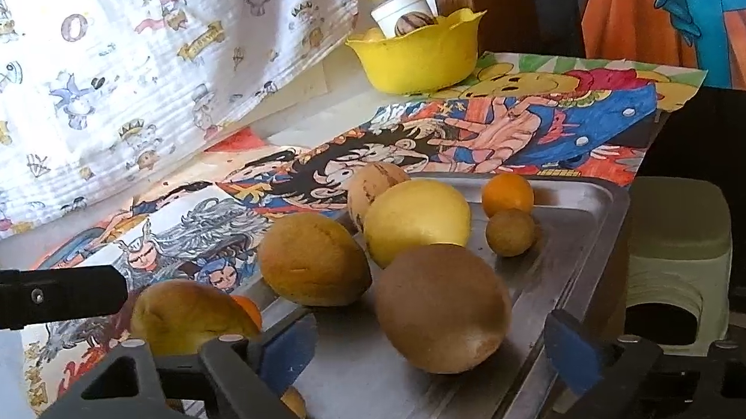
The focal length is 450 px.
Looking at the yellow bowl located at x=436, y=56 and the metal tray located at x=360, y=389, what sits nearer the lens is the metal tray.
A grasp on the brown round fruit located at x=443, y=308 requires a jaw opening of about 52 millimetres.
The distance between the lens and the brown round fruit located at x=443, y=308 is 170 millimetres.
